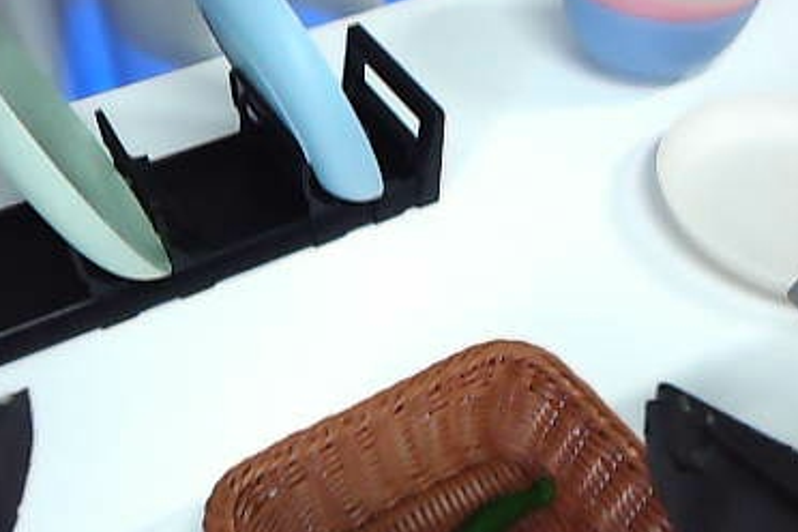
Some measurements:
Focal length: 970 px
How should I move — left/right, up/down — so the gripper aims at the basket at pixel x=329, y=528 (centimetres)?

Shift 0.6 cm to the left and 24.1 cm down.

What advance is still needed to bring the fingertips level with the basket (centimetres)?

The basket: 28.8 cm.

